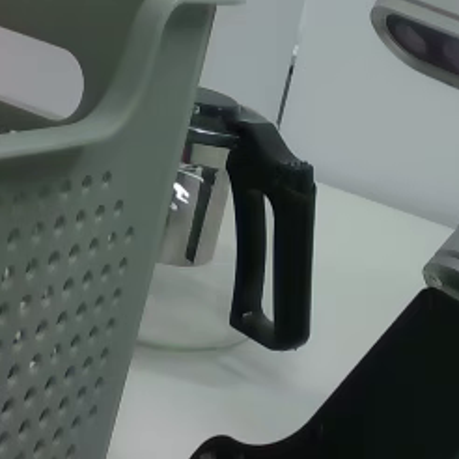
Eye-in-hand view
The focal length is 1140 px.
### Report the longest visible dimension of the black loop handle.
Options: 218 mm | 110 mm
110 mm

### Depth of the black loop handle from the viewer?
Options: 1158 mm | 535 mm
535 mm

